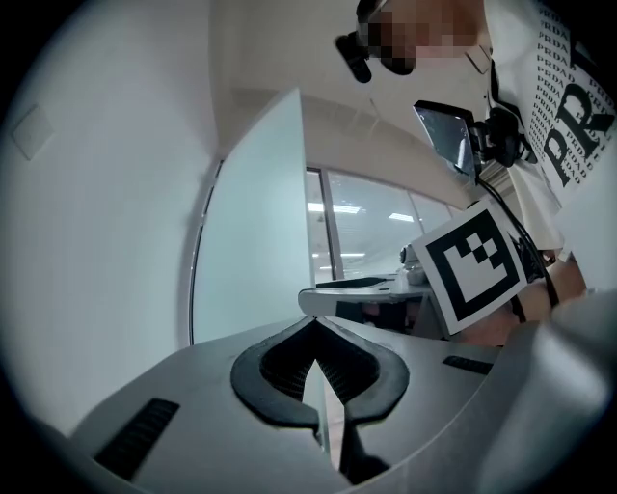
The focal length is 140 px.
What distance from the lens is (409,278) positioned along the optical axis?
0.303 ft

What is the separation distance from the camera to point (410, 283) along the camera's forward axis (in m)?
0.092

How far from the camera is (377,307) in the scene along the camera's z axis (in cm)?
10.0

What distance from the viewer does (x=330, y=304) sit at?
0.129 meters

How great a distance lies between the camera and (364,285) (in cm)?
15.8

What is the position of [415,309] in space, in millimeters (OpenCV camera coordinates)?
(72, 42, 81)

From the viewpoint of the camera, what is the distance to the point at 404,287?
92 mm

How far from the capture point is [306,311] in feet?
0.505

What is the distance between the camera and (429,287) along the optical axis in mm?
78

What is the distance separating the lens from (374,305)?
10.1cm
